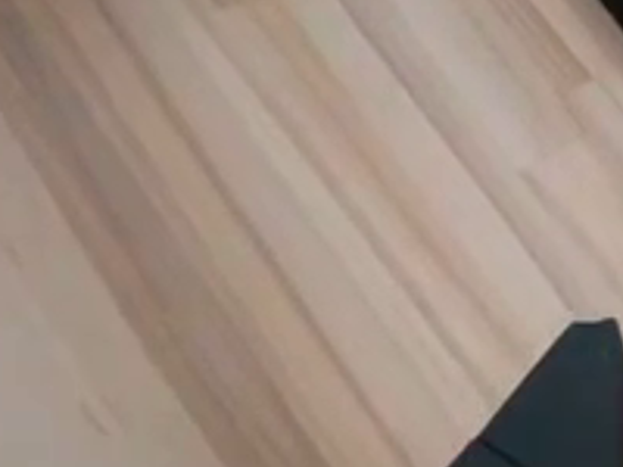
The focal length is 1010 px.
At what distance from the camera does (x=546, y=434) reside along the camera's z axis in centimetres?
7.3

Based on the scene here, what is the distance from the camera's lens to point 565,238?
1.323ft

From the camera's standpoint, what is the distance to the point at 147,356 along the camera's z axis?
0.33m

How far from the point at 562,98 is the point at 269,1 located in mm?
133

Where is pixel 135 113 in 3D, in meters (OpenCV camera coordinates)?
(-0.057, -0.041, 0.365)

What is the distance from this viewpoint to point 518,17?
17.73 inches

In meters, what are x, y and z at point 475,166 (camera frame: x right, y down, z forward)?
(0.066, -0.027, 0.404)

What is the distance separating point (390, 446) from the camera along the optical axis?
341 millimetres

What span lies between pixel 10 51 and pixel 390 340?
15.9cm

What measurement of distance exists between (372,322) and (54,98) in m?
0.13

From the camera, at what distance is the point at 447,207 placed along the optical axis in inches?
15.39

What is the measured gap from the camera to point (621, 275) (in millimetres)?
404

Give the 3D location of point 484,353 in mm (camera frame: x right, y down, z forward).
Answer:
(64, 44, 368)

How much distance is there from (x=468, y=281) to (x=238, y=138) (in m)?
0.10

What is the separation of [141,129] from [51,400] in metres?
0.10

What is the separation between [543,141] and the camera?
422 millimetres

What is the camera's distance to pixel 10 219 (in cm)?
33.6

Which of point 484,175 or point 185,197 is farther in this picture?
point 484,175

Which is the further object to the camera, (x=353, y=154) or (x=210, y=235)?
(x=353, y=154)

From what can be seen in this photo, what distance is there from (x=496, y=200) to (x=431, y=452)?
109 mm
